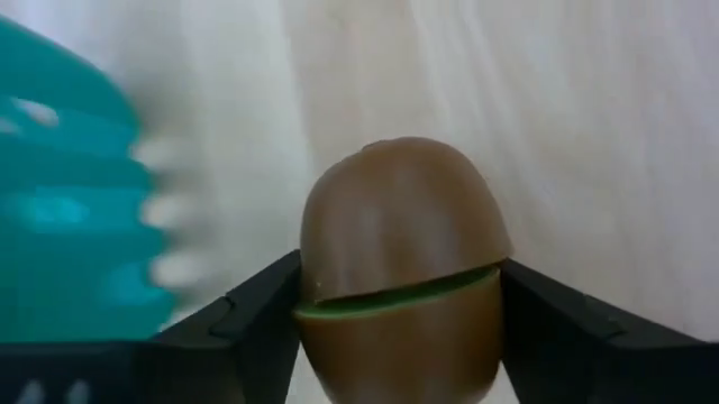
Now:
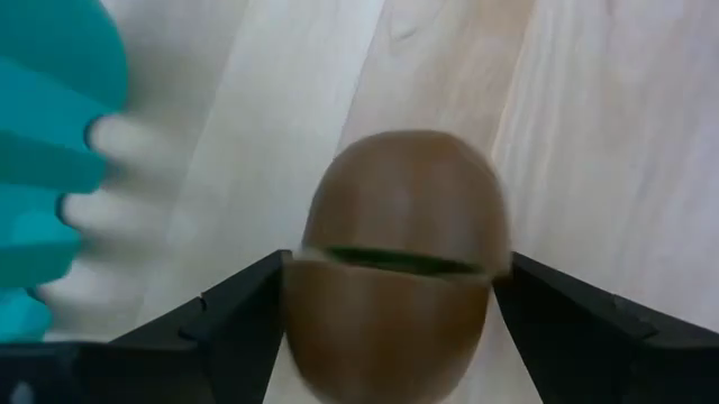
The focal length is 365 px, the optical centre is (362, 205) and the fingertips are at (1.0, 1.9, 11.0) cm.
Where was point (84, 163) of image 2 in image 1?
[134, 173]
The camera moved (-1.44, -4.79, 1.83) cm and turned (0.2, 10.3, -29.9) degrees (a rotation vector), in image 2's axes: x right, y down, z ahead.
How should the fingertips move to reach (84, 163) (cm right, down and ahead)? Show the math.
Match in image 1: (134, 173)
Lens distortion: small
Corrected for the turn = (134, 173) rotated by (-0.2, -10.3, 29.9) degrees = (89, 28)
Shift in y = 28 - 163 = -135 px
Pixels from centre = 28 - 205 = -177 px
Depth = (focal length · move down - pixels from centre · move ahead) / shift = (365 · (-4.79) - (-177) · 1.83) / (-135) = (-1748.35 - (-323.91)) / (-135) = -1424.44 / (-135) = 10.6 cm
Right of the camera = (x - centre x) · depth / focal length = (84 - 362) · 10.6 / 365 = -8.1 cm
Down from the camera = (y - centre y) · depth / focal length = (163 - 205) · 10.6 / 365 = -1.2 cm
From the fingertips = (right, down, depth) - fingertips = (-8.1, -1.2, 10.6) - (1.0, 1.9, 11.0) = (-9.1, -3.1, -0.4) cm
Would the fingertips close on that exact spot? no
